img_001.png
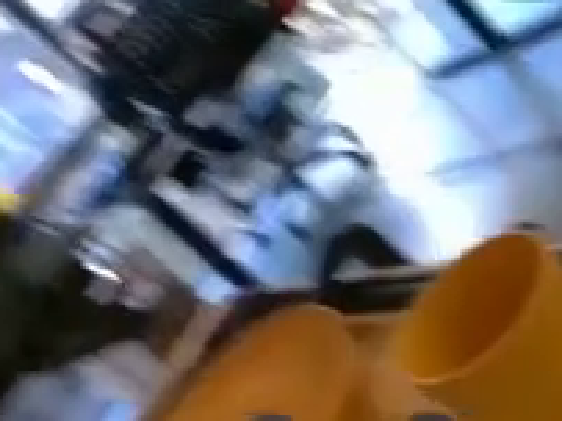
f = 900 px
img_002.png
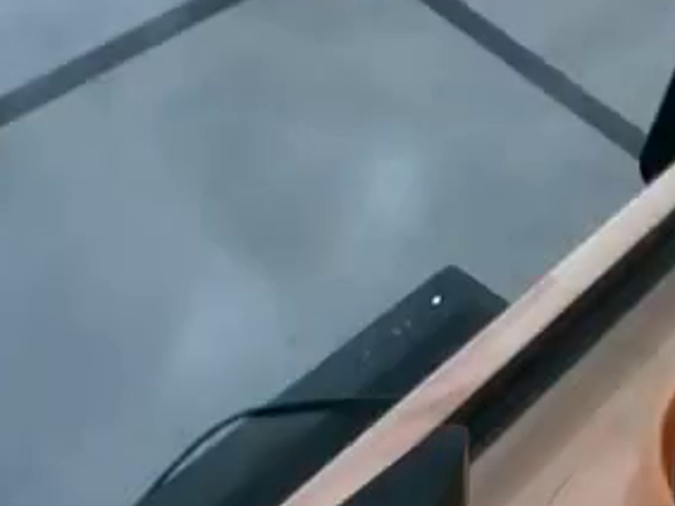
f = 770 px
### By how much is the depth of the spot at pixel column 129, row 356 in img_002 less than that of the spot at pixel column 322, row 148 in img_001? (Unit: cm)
249 centimeters

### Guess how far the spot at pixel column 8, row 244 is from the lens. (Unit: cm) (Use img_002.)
157 centimeters

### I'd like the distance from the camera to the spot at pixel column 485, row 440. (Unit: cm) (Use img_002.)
35 centimeters

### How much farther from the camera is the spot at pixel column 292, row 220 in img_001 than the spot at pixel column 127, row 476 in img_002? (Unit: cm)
246 centimeters

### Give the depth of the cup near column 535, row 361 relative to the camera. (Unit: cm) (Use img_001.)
33 centimeters

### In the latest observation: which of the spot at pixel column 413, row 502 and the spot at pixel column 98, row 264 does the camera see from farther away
the spot at pixel column 98, row 264

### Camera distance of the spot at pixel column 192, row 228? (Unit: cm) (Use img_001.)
331 centimeters

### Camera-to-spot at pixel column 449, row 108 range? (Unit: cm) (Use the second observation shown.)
168 centimeters

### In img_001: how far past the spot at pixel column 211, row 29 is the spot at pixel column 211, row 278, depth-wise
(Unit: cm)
66 centimeters

